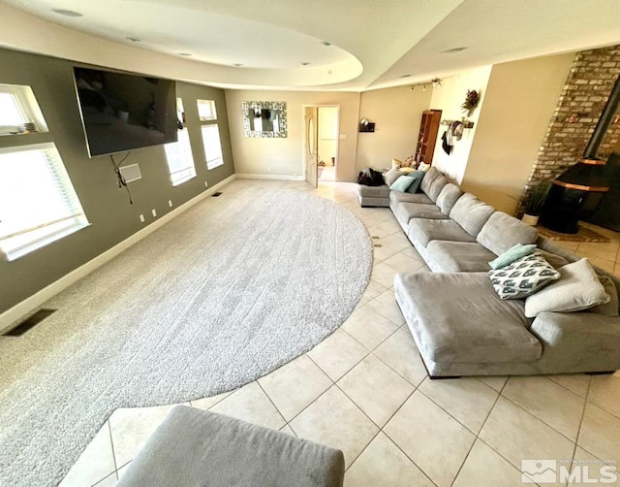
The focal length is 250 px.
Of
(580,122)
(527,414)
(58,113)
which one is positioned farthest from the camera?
(580,122)

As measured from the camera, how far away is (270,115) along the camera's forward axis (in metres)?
6.80

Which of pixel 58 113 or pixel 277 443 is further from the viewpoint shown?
pixel 58 113

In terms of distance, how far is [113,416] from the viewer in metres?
1.75

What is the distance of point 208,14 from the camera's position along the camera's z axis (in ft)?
6.82

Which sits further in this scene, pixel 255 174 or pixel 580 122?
pixel 255 174

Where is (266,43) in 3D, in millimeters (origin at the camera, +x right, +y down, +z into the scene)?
(-507, -2353, 2994)

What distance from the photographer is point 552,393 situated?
187 centimetres

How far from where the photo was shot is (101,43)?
2928mm

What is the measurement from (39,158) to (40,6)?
1418 millimetres

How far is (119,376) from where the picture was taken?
78.8 inches

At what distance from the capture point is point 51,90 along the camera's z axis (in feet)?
8.86

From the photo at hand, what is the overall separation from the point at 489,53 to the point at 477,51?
1.08ft

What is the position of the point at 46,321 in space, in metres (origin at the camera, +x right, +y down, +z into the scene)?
(-2.59, 0.77, 2.50)

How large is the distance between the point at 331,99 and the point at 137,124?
461 cm

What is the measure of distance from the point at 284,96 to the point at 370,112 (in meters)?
2.24

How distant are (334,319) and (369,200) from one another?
343cm

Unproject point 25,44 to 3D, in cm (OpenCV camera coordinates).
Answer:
(-248, -174, 222)

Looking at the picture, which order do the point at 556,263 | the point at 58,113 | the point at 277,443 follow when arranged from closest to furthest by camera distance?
the point at 277,443, the point at 556,263, the point at 58,113

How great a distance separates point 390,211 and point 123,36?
4.74m

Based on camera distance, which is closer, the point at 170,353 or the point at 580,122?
the point at 170,353

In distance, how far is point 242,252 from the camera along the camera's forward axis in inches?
147

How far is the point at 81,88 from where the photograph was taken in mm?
2686
